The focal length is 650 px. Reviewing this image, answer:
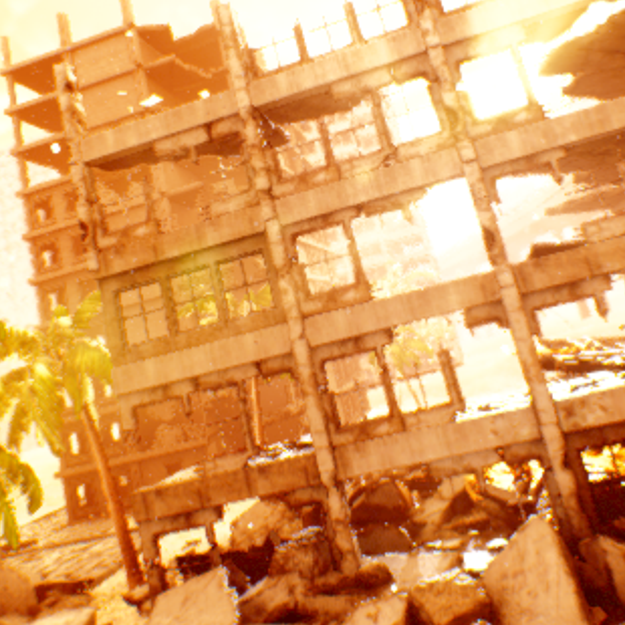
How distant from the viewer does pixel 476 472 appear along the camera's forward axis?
14901mm

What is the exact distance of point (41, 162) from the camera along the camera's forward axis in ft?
154

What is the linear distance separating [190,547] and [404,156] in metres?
17.2

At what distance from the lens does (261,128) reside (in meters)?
16.2

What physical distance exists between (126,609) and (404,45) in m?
18.5

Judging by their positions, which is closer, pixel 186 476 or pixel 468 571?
pixel 468 571

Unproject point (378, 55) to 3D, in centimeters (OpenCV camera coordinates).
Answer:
(165, -644, 1515)

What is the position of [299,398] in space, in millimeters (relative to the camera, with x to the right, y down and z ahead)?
(-775, 5190, 44212)

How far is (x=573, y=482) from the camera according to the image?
14.2 m

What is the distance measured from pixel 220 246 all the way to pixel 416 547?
29.8 ft

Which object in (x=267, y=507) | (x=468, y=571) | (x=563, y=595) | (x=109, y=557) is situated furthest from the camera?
(x=109, y=557)

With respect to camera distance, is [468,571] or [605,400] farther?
[468,571]

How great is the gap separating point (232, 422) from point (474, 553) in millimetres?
30536

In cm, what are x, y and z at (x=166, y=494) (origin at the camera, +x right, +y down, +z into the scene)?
(-348, 418, 1668)

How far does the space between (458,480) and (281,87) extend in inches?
487

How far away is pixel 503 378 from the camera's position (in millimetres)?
72133

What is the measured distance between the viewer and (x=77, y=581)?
80.5 feet

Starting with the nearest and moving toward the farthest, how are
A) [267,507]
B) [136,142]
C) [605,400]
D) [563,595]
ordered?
[563,595]
[605,400]
[136,142]
[267,507]

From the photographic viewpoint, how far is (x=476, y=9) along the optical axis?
47.6 feet

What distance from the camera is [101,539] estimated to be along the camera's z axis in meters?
33.3

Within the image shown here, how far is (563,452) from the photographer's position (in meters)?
14.3

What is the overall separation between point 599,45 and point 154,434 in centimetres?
3688

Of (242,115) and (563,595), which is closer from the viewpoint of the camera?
(563,595)
